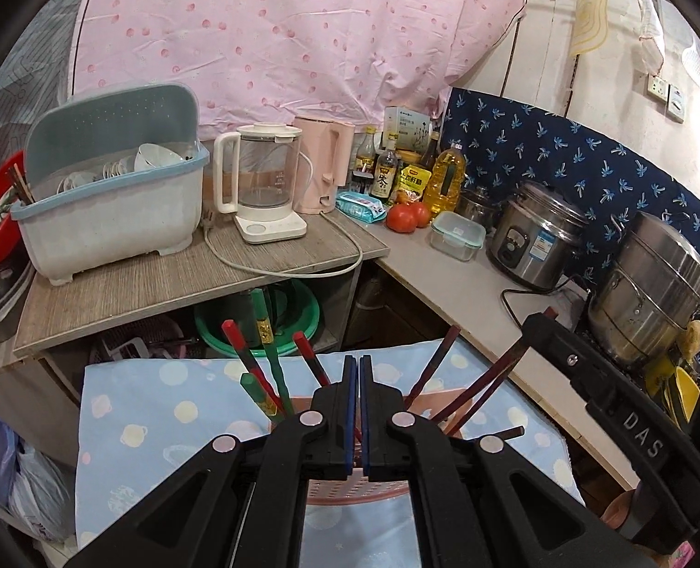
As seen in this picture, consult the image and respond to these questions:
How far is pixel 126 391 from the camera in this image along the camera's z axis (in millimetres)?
290

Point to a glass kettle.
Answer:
(265, 184)

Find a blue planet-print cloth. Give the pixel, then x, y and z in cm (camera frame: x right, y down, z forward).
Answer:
(141, 428), at (-27.4, 18.5, 25.8)

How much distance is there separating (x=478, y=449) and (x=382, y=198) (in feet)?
3.090

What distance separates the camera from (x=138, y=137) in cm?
43.1

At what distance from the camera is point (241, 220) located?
0.556m

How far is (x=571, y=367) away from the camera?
0.321 feet

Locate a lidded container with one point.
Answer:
(458, 235)

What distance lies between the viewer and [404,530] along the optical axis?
229 millimetres

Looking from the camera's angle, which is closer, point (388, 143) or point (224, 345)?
point (224, 345)

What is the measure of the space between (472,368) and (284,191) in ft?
1.689

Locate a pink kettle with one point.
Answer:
(323, 166)

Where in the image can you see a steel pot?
(651,290)

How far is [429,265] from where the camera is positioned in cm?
66.6

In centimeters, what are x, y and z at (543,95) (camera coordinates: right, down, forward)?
(73.1, -72.9, 70.8)

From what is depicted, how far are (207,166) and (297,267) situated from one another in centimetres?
28.4

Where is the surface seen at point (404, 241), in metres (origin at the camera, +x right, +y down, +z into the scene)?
(0.144, -0.114, 0.741)

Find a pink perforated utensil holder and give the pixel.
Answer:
(357, 490)

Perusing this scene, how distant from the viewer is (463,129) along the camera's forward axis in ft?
3.170

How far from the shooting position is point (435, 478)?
0.051 m

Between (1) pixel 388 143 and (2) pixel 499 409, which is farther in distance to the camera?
(1) pixel 388 143

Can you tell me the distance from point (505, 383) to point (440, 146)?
3.281 feet
